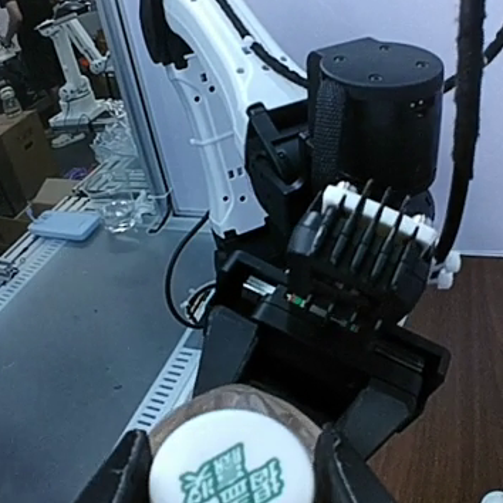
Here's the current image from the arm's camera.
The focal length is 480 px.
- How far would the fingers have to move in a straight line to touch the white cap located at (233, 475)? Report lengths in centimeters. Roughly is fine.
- 2 cm
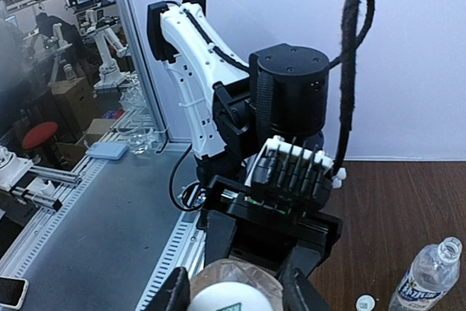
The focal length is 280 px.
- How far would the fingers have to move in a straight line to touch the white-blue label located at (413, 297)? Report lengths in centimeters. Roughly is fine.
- 34 cm
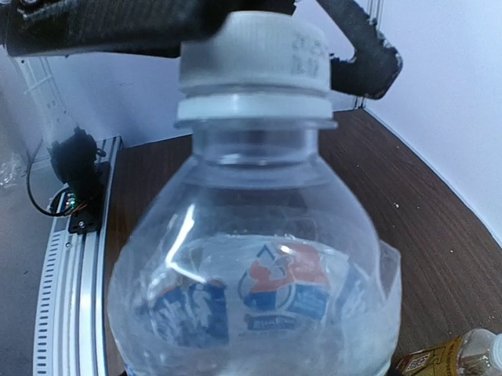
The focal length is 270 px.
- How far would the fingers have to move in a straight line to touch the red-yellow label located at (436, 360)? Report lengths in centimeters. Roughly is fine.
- 21 cm
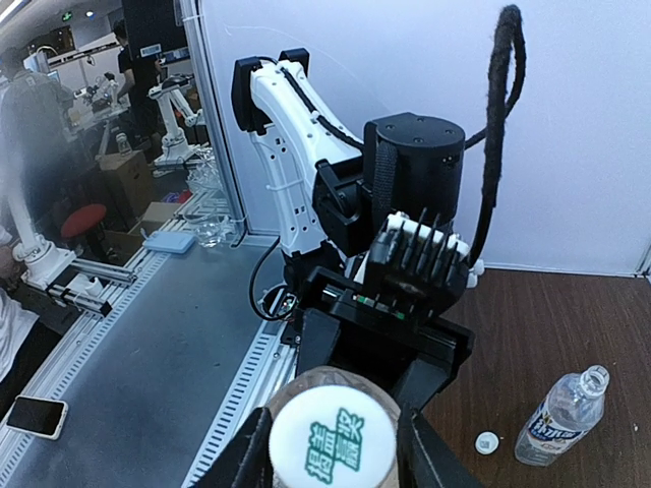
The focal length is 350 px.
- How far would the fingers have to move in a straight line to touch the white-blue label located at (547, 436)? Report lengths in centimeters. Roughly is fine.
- 34 cm
